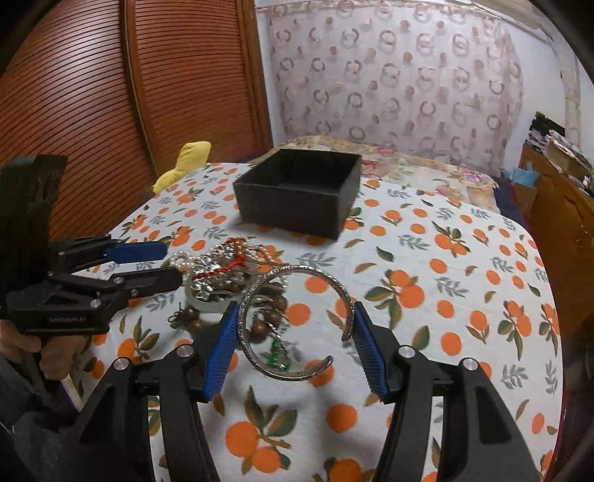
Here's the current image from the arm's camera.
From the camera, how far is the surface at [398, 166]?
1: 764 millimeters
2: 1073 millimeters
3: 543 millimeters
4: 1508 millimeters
2
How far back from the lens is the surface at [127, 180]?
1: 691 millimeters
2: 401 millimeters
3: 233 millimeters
1
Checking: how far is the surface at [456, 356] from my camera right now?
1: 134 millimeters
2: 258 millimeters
1
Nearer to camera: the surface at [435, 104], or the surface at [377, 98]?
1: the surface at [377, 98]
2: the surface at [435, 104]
2
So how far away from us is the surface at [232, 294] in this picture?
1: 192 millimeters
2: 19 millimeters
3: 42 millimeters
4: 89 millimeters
1
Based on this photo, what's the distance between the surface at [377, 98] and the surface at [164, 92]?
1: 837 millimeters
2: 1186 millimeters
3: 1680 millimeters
3
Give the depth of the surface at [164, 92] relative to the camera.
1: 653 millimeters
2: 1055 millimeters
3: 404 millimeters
1
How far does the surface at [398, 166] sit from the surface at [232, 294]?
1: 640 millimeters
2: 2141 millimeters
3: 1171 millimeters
3
